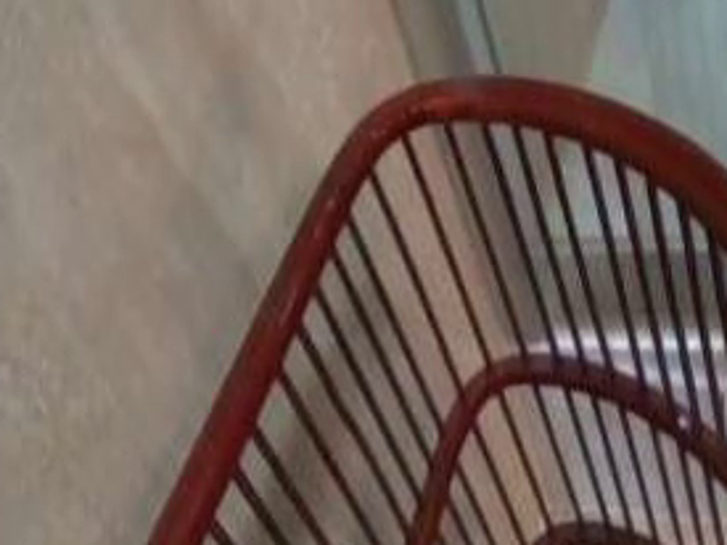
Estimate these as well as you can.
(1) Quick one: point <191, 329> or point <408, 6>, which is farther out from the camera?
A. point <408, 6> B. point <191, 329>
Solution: A.
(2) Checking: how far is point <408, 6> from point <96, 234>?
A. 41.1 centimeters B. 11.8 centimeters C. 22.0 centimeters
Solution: C.
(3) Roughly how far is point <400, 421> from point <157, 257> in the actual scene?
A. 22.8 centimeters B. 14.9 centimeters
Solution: B.
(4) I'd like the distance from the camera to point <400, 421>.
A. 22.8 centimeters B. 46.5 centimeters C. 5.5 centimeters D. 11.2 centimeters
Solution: B.
